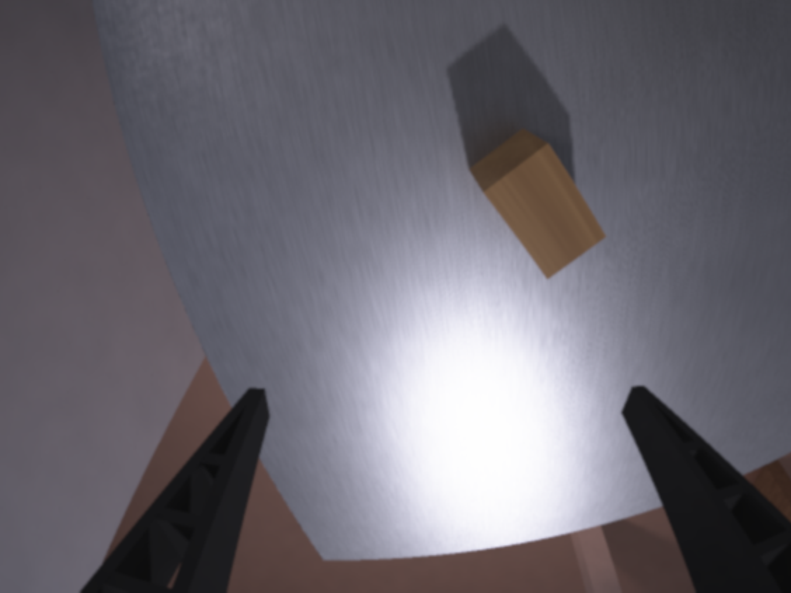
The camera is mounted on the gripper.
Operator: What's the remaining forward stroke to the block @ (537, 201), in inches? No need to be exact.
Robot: Estimated 4in.
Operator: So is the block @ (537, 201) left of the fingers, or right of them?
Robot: Right, judging by the image.
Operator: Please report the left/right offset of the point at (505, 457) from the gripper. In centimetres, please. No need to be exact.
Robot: It's 7cm right.
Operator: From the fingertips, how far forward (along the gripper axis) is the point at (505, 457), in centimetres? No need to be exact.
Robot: That'd be 15cm.
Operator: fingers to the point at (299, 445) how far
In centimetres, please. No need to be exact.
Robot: 25cm in a straight line.
